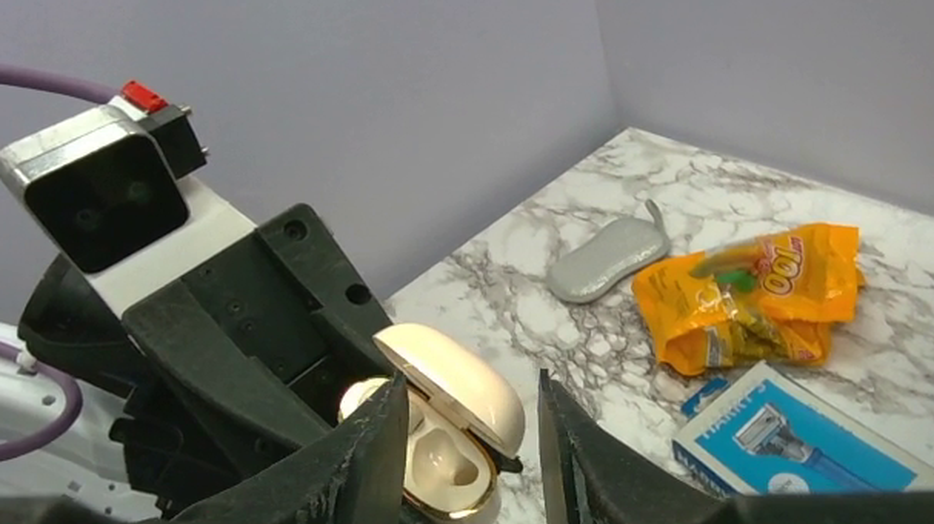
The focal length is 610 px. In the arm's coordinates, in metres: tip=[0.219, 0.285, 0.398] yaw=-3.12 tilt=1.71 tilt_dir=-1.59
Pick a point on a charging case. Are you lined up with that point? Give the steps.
Charging case: pixel (467, 412)
Going straight down, the gripper lands at: (471, 396)
Gap right in the image ≈ -0.002 m
Gap up in the image ≈ -0.002 m
Image right, in the arm's axes = (cos(yaw), sin(yaw)) = (cos(-3.12), sin(-3.12)) = (-1.000, -0.022)
Image up, in the arm's axes = (-sin(yaw), cos(yaw)) = (0.022, -1.000)
Move = gap right · image right + gap up · image up = -0.002 · (-1.000, -0.022) + (-0.002) · (0.022, -1.000) = (0.002, 0.002) m
Target = tip + move = (0.219, 0.285) + (0.002, 0.002) = (0.221, 0.287) m
Distance to move = √(0.002² + 0.002²) = 0.003 m
Lined up (within 0.02 m)? 0.003 < 0.02, so yes
